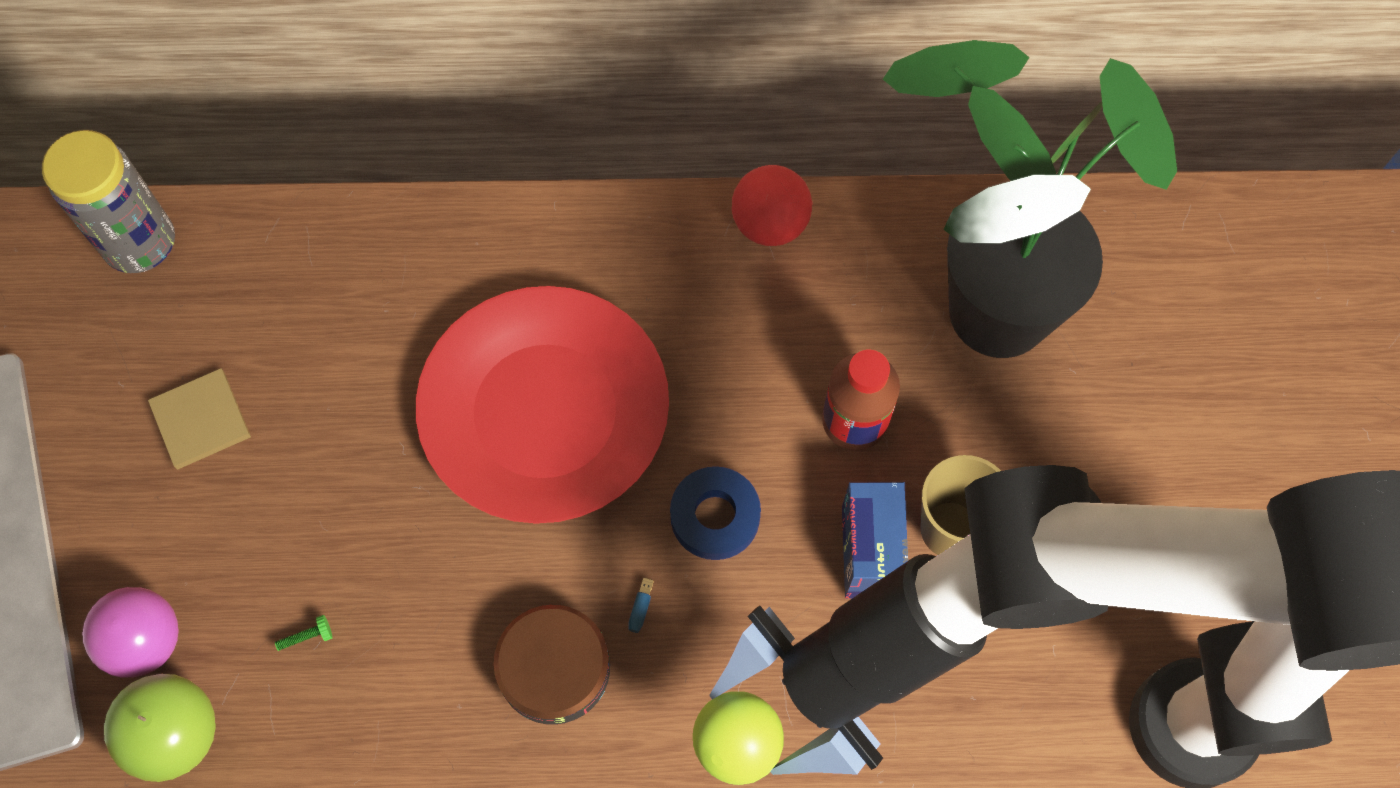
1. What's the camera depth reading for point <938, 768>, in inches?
45.3
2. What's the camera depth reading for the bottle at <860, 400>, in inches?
45.6
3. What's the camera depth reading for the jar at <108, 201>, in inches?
46.6
